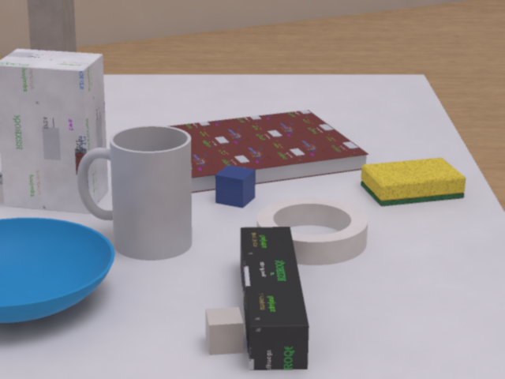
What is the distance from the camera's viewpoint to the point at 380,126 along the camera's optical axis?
1.436 m

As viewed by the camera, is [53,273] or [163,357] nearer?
[163,357]

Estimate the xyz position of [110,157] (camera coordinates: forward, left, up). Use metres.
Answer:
(1.062, 0.132, 0.030)

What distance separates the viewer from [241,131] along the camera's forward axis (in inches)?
53.51

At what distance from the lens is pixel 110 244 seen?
1.013 metres

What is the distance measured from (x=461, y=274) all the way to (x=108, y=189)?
1.318ft

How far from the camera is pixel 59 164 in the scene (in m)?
1.158

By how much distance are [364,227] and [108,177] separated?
0.327 meters

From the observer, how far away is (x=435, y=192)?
120.7 centimetres

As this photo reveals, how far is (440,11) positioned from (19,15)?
76.96 inches

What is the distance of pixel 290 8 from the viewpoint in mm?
5015

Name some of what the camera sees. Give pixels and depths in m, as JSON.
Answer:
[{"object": "box", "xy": [273, 300], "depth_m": 0.915}, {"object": "book", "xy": [270, 148], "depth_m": 1.307}]

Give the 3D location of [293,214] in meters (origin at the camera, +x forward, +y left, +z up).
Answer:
(1.142, -0.042, -0.025)

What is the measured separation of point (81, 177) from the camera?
1.092m

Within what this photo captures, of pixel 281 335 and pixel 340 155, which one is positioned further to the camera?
pixel 340 155

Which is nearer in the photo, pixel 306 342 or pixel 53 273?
pixel 306 342

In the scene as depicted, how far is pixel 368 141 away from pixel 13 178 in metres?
0.444

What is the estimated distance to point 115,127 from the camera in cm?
142.4
